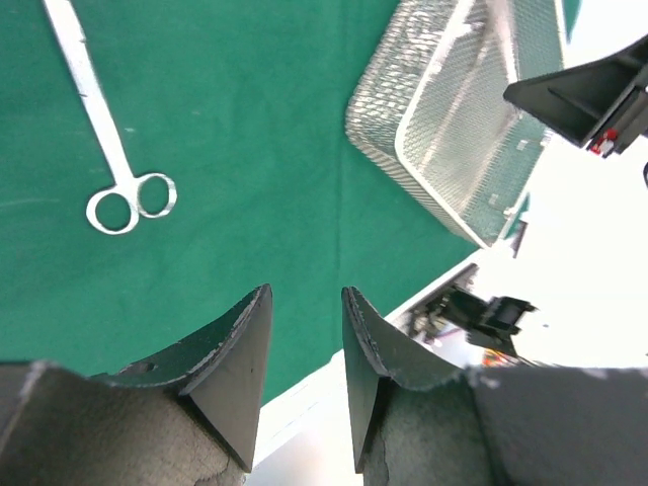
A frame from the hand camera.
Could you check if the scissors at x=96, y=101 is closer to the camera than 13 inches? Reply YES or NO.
YES

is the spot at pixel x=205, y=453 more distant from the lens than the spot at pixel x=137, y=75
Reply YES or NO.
NO

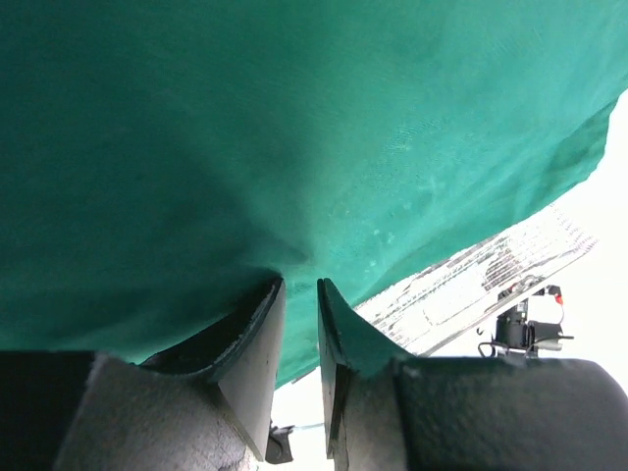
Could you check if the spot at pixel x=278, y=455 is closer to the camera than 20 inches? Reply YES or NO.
NO

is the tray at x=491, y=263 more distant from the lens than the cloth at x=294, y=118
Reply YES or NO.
YES

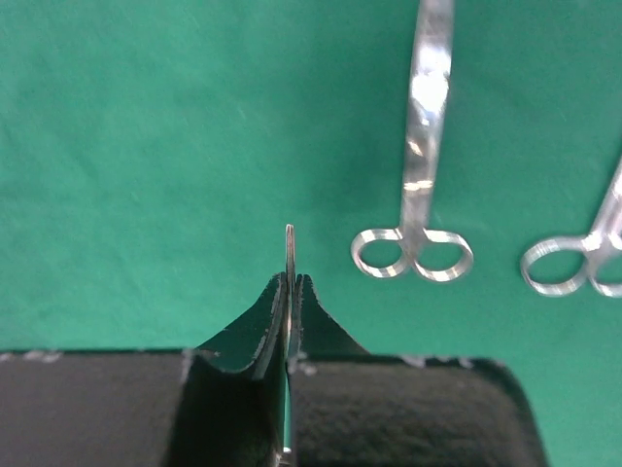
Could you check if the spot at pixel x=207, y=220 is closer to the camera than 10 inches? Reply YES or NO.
YES

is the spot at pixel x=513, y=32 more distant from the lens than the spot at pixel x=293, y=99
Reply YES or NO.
NO

